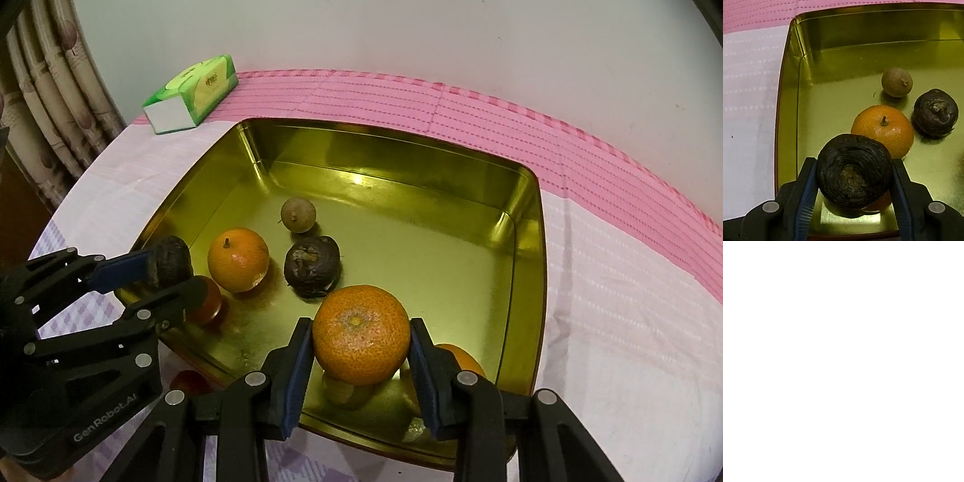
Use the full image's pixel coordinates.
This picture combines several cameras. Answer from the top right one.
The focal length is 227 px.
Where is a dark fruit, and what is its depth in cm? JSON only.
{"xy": [936, 118], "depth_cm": 15.6}
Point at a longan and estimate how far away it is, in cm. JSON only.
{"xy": [896, 83], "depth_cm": 17.3}
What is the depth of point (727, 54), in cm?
23.6
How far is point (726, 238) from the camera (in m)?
0.063
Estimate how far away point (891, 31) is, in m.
0.215
